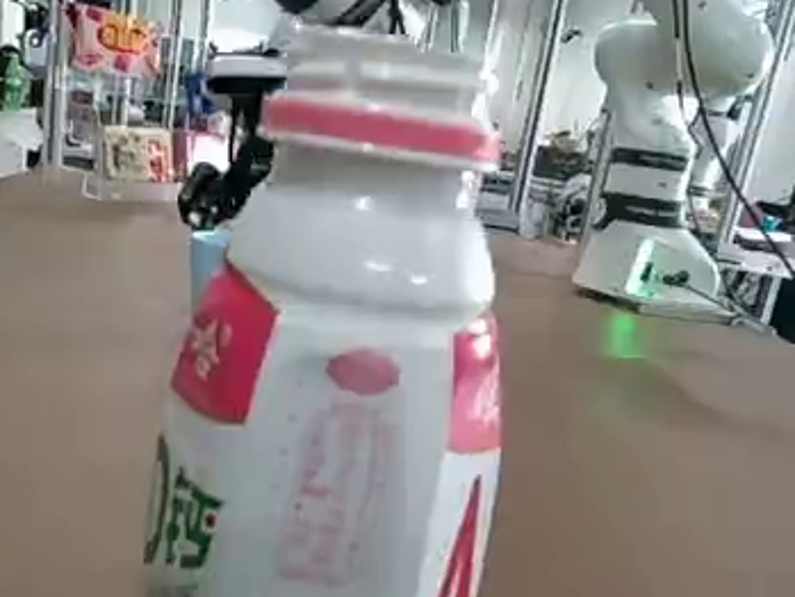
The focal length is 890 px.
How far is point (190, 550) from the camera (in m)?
0.148
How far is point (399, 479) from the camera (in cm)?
13.8
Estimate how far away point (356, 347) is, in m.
0.133
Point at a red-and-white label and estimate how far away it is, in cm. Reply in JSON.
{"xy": [224, 347], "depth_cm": 14.1}
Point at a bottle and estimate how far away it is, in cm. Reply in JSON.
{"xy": [331, 424], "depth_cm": 13.5}
